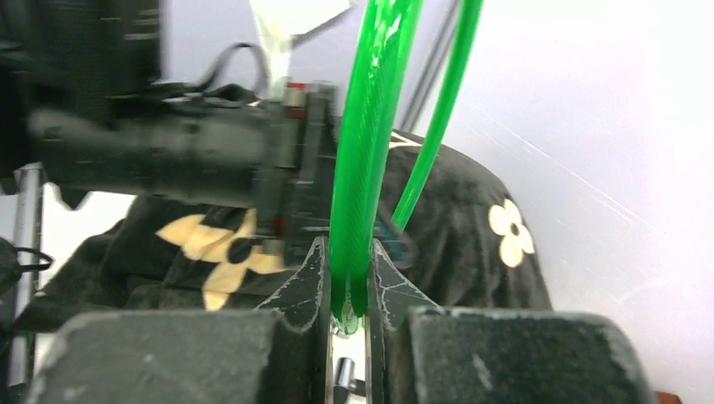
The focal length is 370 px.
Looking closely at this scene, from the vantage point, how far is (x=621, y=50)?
1.806 ft

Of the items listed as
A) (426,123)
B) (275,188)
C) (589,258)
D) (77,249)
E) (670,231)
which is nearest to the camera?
(275,188)

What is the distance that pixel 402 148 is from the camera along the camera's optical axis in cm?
53.3

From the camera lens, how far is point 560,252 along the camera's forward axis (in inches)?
25.69

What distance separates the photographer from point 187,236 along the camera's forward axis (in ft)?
1.317

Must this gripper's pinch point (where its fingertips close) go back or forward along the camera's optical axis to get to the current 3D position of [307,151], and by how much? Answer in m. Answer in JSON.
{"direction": "forward", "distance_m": 0.029}

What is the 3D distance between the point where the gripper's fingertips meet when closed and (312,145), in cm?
5.7

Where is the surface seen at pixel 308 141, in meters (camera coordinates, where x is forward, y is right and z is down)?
(0.178, -0.023, -0.030)

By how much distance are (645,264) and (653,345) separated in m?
0.124

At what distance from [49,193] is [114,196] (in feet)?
0.272

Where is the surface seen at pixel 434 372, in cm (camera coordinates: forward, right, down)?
(3.1, 0.7, 1.4)

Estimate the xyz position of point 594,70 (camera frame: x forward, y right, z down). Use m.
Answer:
(0.582, 0.385, -0.215)

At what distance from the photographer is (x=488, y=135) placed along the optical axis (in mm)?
750

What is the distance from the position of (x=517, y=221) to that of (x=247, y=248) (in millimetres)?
388

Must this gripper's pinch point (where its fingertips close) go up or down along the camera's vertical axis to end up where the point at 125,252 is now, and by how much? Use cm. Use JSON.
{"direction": "down", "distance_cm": 3.9}

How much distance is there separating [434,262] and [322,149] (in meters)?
0.342

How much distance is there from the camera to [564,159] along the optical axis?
63.3 cm

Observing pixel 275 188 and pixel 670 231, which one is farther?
pixel 670 231

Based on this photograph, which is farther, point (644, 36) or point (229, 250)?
point (644, 36)

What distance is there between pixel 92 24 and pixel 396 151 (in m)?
0.413

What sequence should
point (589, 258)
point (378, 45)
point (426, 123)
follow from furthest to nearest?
point (426, 123), point (589, 258), point (378, 45)

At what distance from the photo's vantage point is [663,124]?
0.519m

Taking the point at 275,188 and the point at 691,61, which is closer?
the point at 275,188

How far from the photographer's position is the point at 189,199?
196mm

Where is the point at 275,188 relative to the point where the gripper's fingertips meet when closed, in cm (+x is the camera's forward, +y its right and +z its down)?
(3.3, -3.8, -2.4)

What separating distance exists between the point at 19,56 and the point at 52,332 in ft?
1.176

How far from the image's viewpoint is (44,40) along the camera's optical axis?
0.149 metres
